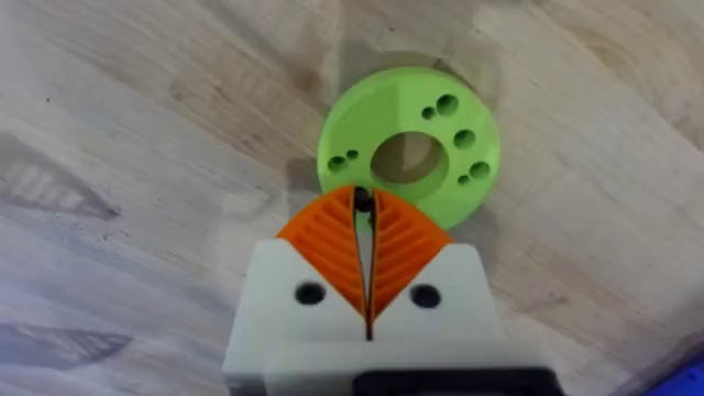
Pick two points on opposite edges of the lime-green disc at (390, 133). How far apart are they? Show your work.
Actual size ≈ 8.6 cm
Edges: (329, 115), (499, 166)
Apparent size = √((499 − 329)² + (166 − 115)²) = 177 px
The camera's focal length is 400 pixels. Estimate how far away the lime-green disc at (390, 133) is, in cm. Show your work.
Depth = focal length × actual size / apparent size = 400 × 8.6 / 177 = 19.4 cm
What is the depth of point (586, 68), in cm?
19.4
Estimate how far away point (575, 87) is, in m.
0.199
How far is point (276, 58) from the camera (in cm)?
18.8
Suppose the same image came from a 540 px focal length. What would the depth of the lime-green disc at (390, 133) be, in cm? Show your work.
Depth = focal length × actual size / apparent size = 540 × 8.6 / 177 = 26.2 cm
